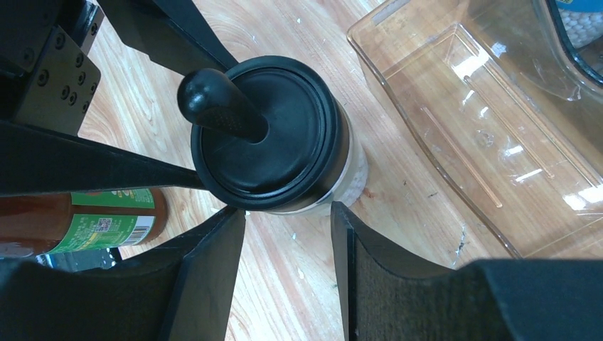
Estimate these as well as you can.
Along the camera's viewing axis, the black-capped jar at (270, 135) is 11.0 centimeters out.
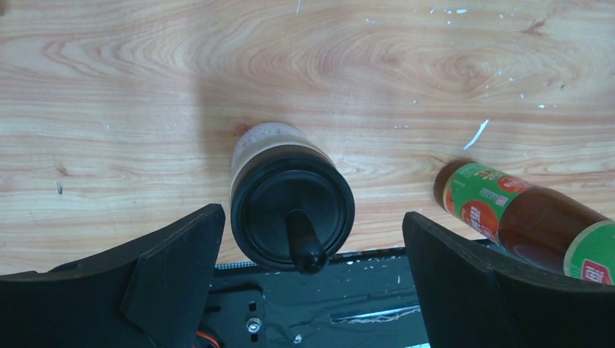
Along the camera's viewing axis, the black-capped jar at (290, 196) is 14.6 centimeters out.
